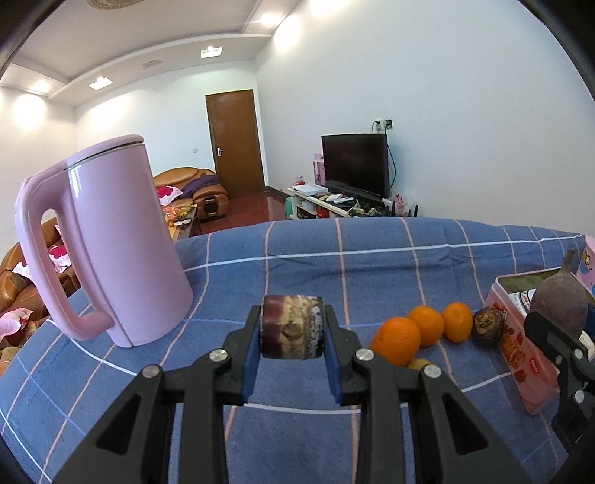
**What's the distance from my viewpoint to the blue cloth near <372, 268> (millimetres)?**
248

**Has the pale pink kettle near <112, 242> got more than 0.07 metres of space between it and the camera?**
Yes.

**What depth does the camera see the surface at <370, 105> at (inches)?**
54.2

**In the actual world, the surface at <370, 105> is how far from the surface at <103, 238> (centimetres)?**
182.1

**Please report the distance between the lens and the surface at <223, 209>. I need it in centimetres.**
300.9

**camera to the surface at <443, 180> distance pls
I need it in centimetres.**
106.8

